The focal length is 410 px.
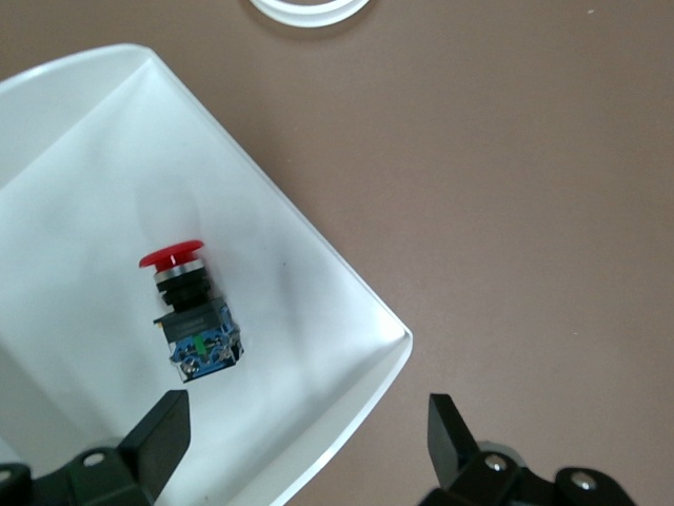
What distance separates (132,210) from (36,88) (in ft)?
0.270

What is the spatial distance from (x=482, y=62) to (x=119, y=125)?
0.339m

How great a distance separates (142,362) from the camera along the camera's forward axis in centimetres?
26.7

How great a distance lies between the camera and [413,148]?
0.407 meters

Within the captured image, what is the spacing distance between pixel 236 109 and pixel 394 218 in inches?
7.59

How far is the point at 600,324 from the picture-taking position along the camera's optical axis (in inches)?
15.94

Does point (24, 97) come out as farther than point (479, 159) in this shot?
No

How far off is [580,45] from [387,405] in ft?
1.346

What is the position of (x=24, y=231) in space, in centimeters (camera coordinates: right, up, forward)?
(-20.8, 1.5, 26.6)

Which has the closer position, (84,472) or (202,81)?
(84,472)

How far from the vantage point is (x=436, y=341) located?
0.406 meters

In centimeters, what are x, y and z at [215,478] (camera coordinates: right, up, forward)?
(-8.0, -14.3, 26.0)

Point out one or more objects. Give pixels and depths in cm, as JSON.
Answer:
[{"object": "button", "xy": [187, 307], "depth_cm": 23.5}]

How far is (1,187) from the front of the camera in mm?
264

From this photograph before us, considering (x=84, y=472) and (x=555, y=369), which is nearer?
(x=84, y=472)

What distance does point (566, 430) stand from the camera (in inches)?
15.93

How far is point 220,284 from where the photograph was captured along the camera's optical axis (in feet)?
0.862

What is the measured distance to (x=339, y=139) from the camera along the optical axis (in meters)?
0.407
